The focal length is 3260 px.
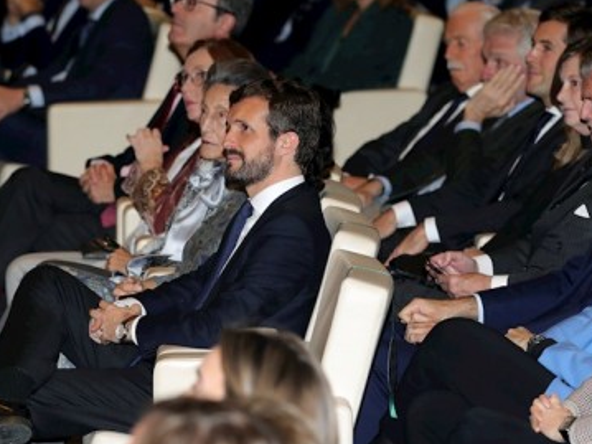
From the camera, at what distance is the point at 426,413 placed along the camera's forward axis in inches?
265

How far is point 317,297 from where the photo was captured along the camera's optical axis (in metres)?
7.20

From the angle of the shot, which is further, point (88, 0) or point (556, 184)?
point (88, 0)

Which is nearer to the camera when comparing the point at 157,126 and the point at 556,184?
the point at 556,184

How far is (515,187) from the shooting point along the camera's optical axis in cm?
927

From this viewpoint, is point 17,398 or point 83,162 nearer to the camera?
point 17,398

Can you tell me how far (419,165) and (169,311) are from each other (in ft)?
9.11

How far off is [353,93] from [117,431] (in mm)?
5432

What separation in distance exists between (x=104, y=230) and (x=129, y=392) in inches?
140

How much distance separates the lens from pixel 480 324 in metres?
7.11

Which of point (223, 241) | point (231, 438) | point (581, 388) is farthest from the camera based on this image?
point (223, 241)

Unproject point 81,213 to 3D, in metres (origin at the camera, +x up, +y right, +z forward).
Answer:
(0.03, -0.69, 10.55)

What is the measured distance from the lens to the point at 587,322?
707 cm

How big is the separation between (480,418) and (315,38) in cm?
713

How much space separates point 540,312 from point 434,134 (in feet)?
9.36

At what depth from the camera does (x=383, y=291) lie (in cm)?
635

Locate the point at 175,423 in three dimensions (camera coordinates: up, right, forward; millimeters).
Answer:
(-222, -133, 3597)

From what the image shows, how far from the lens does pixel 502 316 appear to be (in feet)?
25.4

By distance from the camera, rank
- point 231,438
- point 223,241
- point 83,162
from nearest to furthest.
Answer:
point 231,438, point 223,241, point 83,162

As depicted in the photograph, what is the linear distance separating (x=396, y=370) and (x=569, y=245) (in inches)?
20.9

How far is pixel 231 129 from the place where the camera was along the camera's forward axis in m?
7.51

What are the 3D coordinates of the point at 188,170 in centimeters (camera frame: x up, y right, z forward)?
(14, -30, 912)

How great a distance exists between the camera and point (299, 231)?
718 cm
